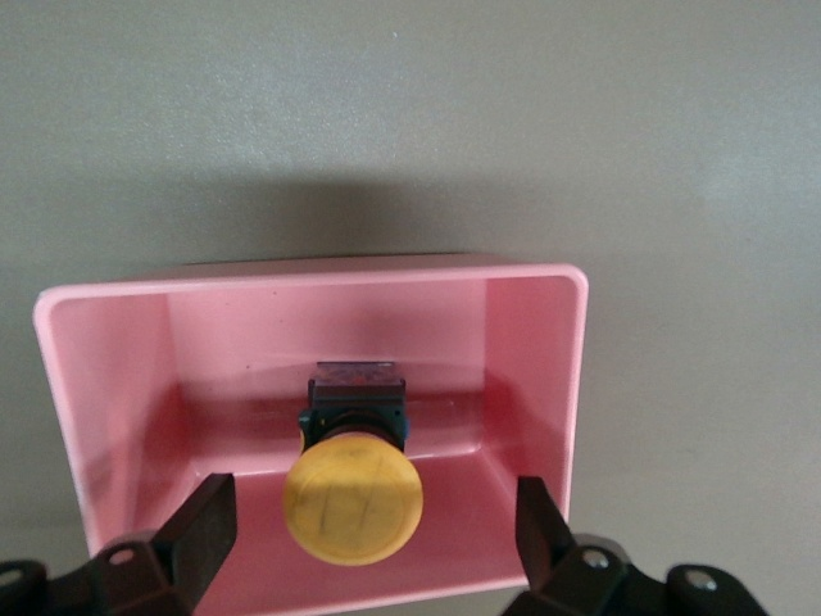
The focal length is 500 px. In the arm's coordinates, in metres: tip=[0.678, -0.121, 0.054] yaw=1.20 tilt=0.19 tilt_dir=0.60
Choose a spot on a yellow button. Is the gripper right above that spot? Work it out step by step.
Yellow button: at (353, 503)
Where the gripper would land: (381, 490)
Error right in the image ≈ -0.010 m
Error up in the image ≈ 0.014 m, ignoring height (the point only appears below the landing spot because of the viewpoint)
Image right, in the arm's axes = (cos(yaw), sin(yaw)) = (cos(1.20), sin(1.20)) = (0.362, 0.932)
Image up, in the arm's axes = (-sin(yaw), cos(yaw)) = (-0.932, 0.362)
Move = error right · image right + error up · image up = -0.010 · (0.362, 0.932) + 0.014 · (-0.932, 0.362) = (-0.017, -0.004) m
Target = tip + move = (0.678, -0.121) + (-0.017, -0.004) = (0.661, -0.125) m
Distance to move = √((-0.017)² + (-0.004)²) = 0.017 m
Lined up (within 0.02 m)? 0.017 < 0.02, so yes
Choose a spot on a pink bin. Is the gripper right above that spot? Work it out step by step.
Pink bin: at (552, 372)
Where the gripper would land: (381, 490)
Error right in the image ≈ 0.057 m
Error up in the image ≈ 0.037 m
Image right, in the arm's axes = (cos(yaw), sin(yaw)) = (cos(1.20), sin(1.20)) = (0.362, 0.932)
Image up, in the arm's axes = (-sin(yaw), cos(yaw)) = (-0.932, 0.362)
Move = error right · image right + error up · image up = 0.057 · (0.362, 0.932) + 0.037 · (-0.932, 0.362) = (-0.014, 0.067) m
Target = tip + move = (0.678, -0.121) + (-0.014, 0.067) = (0.664, -0.054) m
Distance to move = √((-0.014)² + 0.067²) = 0.068 m
Lined up (within 0.02 m)? 0.068 ≥ 0.02, so no
